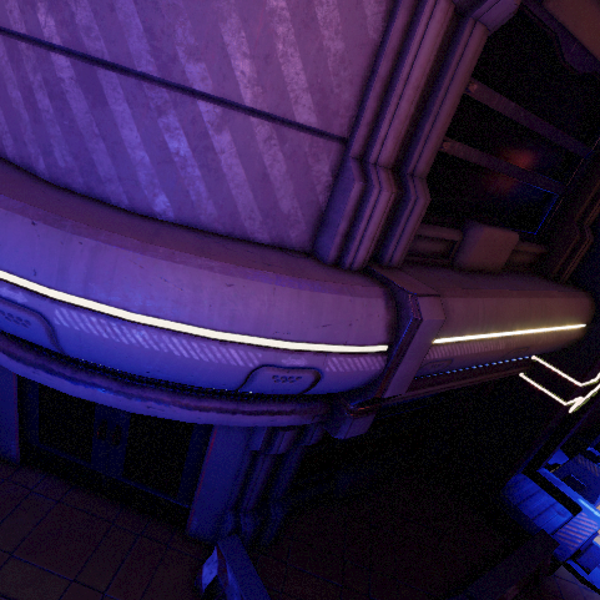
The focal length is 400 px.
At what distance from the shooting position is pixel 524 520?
766cm

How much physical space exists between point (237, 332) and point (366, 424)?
212cm

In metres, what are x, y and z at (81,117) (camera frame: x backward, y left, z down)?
(-3.22, 1.75, -1.44)

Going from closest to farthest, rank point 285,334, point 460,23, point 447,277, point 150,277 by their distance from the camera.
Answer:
1. point 150,277
2. point 285,334
3. point 460,23
4. point 447,277

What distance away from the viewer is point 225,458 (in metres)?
4.98

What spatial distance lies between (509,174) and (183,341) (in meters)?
4.77

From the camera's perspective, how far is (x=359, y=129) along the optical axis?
347 centimetres

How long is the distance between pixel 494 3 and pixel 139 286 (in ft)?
11.3

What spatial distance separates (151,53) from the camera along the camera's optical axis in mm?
2996

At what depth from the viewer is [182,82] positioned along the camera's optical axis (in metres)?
3.09

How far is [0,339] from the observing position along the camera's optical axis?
139 inches

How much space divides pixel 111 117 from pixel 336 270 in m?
2.20

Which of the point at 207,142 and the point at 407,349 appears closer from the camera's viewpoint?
the point at 207,142

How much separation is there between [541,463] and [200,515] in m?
7.96

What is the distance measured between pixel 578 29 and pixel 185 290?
503 cm

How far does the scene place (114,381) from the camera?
3.49 m

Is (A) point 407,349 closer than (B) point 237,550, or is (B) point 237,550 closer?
(A) point 407,349

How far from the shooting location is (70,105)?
3204 mm

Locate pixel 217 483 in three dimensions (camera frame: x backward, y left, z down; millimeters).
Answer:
(-5160, 1132, 2509)

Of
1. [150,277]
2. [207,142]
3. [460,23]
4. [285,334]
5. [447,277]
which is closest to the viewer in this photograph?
[150,277]

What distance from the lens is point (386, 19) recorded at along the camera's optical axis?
128 inches

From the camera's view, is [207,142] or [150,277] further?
[207,142]

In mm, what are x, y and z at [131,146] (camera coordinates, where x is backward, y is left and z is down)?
(-3239, 1359, -1211)
